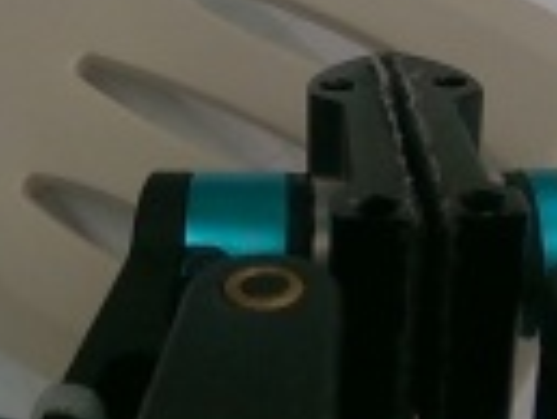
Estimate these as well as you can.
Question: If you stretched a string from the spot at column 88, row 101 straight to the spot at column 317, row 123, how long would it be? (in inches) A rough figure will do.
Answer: about 3 inches

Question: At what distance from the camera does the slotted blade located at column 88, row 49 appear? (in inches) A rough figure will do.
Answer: about 6 inches

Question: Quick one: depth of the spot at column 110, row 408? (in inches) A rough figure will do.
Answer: about 3 inches

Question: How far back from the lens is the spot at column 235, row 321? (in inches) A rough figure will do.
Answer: about 3 inches

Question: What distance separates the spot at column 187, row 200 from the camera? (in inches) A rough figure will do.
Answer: about 3 inches

